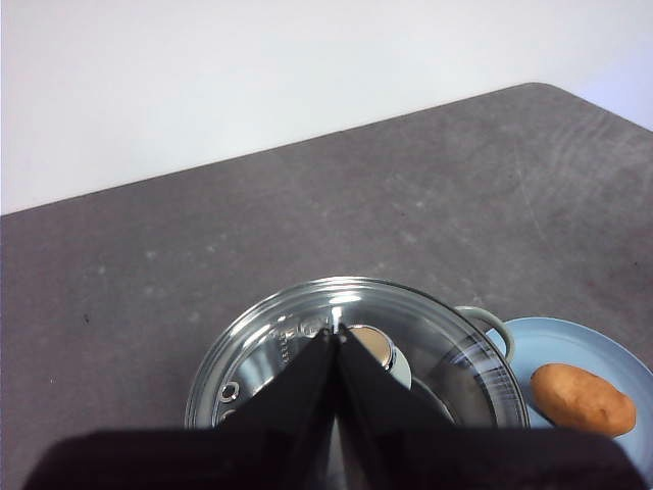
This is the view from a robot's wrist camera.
How far do you reckon the light blue plate at pixel <538, 340> is from the point at <251, 76>? Give it in m. Leave out the unit.
0.595
Is the point at <335, 83> farther from the camera than the light blue plate at pixel <538, 340>, or is it the other way around?
point at <335, 83>
How much distance separates the camera from the point at <43, 142>? Give it in m. Leave out the unit.
0.685
